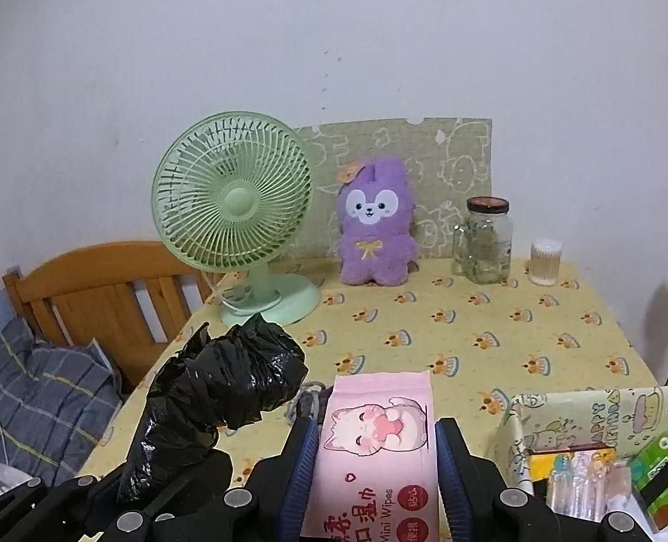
Query: What's the distance to the spot at pixel 144,75 from the camera position? Report lengths in cm. Digits only.
Result: 64
Query: Distance of the spot at pixel 337,282 from the lens? Report lengths in cm. Digits only.
Result: 67
Query: The spot at pixel 471,202 or the spot at pixel 662,511: which one is nearer the camera?
Result: spot at pixel 662,511
